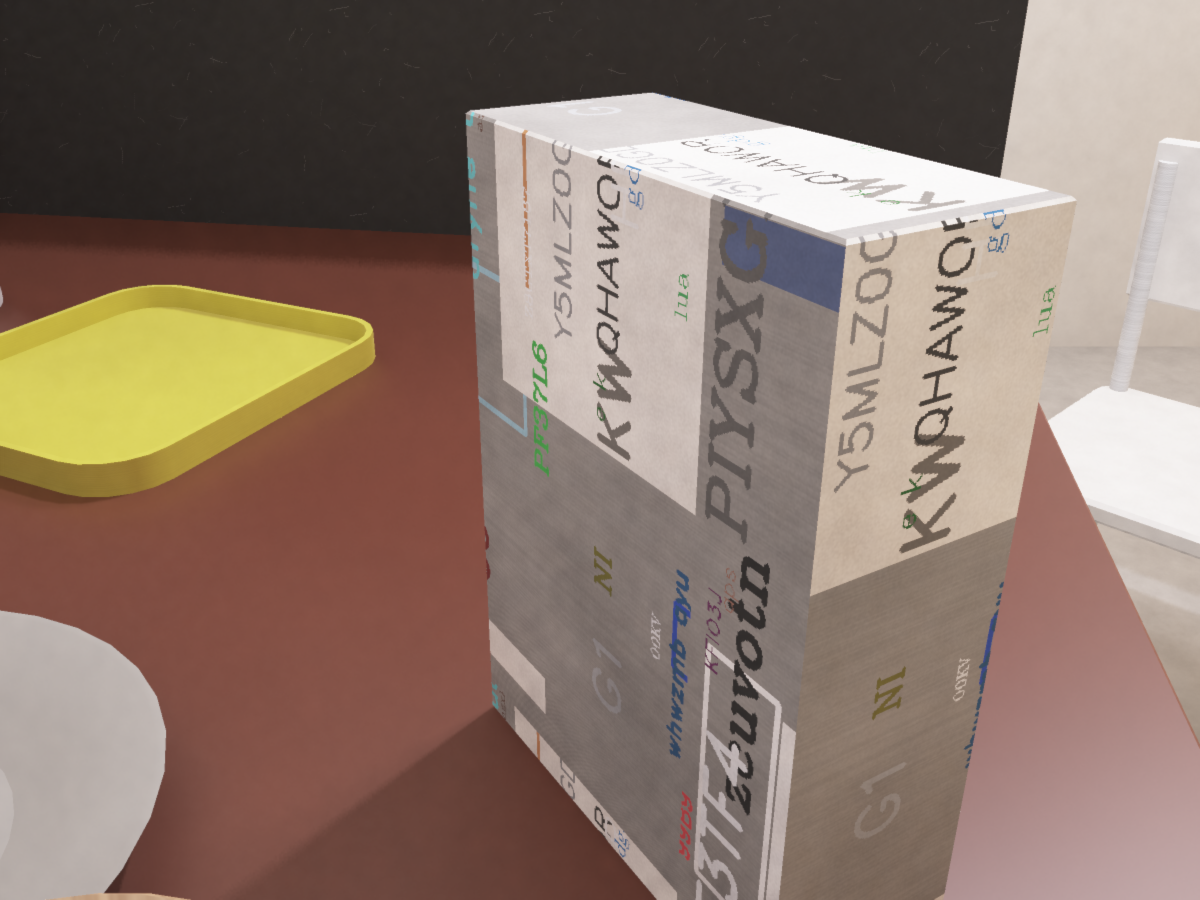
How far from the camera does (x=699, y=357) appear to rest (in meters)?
0.237

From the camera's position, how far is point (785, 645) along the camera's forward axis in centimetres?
23.5

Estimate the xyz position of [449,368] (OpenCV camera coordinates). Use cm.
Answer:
(-8.7, -4.7, 66.3)

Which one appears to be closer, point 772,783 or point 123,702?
point 772,783

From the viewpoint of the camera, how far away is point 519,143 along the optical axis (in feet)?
0.923

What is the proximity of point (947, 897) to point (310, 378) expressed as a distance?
1.393ft

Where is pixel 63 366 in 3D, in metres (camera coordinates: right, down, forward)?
(-0.308, -0.048, 0.654)

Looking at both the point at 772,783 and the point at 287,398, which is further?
the point at 287,398

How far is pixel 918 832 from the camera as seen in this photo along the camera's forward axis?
0.283 metres

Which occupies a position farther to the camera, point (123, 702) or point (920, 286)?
point (123, 702)

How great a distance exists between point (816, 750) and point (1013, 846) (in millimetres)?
127

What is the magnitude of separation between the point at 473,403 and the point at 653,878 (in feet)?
1.137

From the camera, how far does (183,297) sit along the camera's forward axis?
74.2cm

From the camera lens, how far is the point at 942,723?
0.884ft

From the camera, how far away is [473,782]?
35.7cm

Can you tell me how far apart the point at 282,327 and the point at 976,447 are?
0.558 meters

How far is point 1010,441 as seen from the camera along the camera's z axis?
0.240 metres
